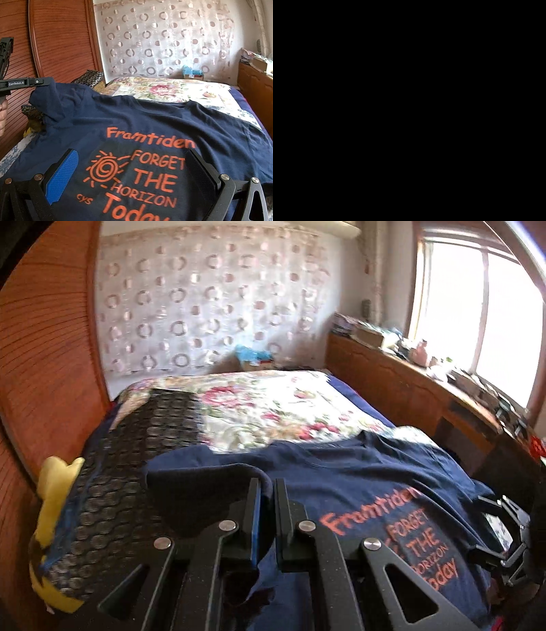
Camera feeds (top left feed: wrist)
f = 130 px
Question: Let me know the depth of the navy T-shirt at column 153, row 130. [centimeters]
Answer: 30.2

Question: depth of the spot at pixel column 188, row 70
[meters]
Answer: 1.780

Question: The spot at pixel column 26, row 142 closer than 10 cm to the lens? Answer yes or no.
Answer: No.

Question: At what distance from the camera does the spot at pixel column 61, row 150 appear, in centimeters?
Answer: 26.2

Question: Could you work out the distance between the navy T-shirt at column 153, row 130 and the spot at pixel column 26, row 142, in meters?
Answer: 0.405

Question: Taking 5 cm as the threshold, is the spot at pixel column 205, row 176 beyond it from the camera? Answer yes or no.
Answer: Yes.

